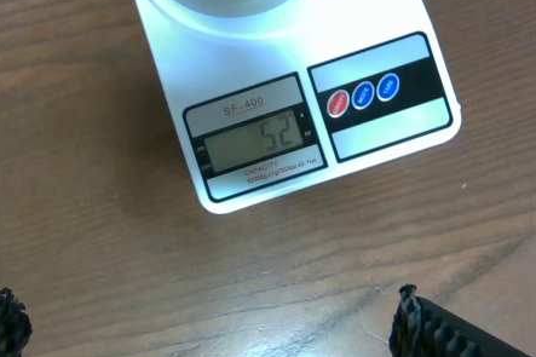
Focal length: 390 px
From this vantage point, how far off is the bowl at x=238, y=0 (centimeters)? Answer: 18.4 centimeters
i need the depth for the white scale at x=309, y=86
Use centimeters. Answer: 21.6 centimeters
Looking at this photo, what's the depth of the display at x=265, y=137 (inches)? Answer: 8.5 inches
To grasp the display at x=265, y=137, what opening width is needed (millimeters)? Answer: 20 millimeters
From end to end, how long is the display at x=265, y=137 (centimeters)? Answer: 5.1 centimeters
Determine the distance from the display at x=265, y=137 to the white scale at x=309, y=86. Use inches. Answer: 1.4 inches
